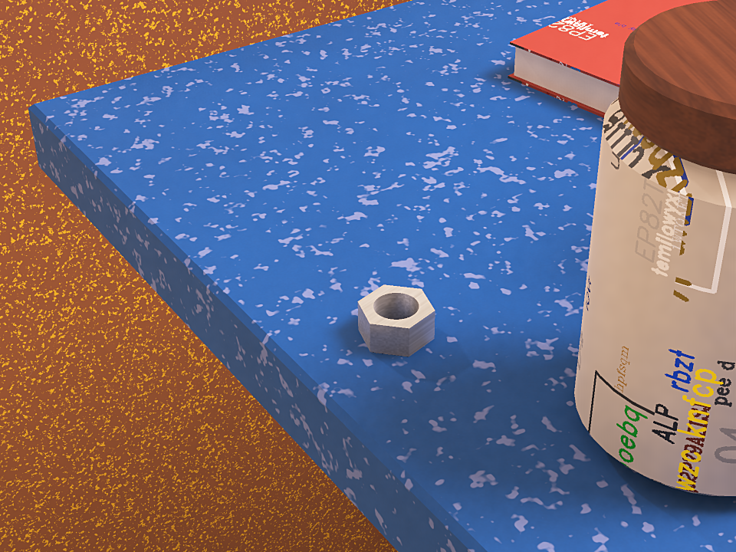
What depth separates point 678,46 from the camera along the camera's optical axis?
26.5 centimetres

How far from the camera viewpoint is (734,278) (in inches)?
10.13

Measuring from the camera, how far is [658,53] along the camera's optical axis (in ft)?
0.862

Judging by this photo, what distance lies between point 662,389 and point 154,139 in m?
0.238

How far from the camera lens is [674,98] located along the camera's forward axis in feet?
0.816

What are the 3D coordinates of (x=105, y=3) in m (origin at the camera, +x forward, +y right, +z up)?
(0.798, -0.170, 0.176)

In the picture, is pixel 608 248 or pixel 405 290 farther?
pixel 405 290

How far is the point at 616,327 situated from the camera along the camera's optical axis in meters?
0.285

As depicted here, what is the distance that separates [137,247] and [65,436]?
0.564 m

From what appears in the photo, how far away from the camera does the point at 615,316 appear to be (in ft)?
0.931

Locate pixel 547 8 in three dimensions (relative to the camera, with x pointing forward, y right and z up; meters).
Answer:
(0.551, 0.080, 0.119)

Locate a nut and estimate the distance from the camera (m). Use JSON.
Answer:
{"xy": [395, 320], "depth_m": 0.342}

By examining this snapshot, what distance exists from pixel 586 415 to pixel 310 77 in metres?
0.232

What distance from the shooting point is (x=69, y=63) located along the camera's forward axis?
803mm

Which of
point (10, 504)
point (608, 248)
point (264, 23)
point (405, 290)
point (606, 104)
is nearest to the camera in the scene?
point (608, 248)

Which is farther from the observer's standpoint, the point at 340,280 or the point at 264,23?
the point at 264,23

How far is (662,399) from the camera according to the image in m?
0.282

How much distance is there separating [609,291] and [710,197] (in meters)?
0.040
